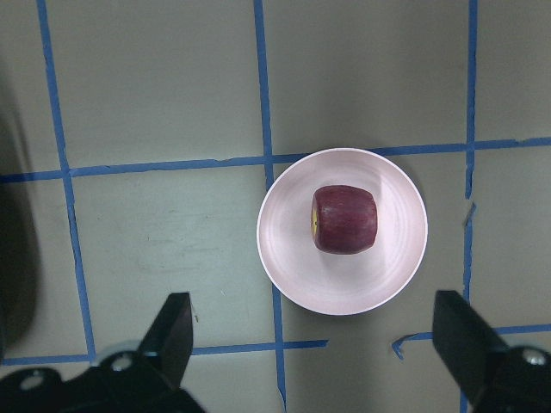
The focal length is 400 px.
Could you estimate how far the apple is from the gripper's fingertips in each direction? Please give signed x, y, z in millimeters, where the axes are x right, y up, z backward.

(49, 25, -245)

